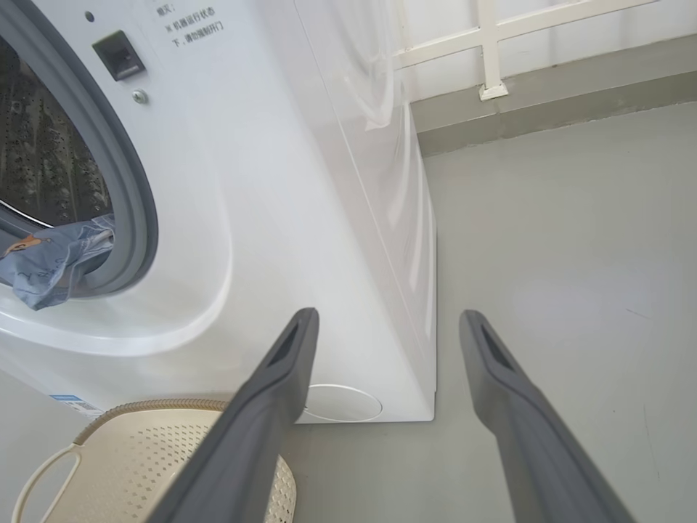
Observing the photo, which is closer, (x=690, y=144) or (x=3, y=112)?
(x=3, y=112)

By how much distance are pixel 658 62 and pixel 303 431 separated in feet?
3.590

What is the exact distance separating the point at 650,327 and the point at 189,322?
0.550 metres

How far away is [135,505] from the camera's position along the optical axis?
0.511m

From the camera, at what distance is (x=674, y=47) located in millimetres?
766

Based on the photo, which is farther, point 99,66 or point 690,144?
point 690,144

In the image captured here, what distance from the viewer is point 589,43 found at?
0.853 m

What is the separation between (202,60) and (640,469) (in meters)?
0.502

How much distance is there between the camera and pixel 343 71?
0.249 metres

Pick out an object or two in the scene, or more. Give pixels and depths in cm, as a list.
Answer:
- blue garment (51,257): 36.1 cm

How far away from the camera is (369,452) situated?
0.451 metres

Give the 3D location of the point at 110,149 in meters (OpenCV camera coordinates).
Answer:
(-0.162, -0.076, 0.249)

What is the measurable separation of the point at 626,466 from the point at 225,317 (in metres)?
0.426

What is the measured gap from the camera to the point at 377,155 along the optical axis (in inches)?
12.48

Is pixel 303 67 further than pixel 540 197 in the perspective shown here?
No

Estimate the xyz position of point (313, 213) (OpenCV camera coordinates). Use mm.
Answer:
(-22, -31, 233)

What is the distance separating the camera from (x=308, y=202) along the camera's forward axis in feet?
0.744

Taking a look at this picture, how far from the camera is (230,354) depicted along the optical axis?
1.241ft
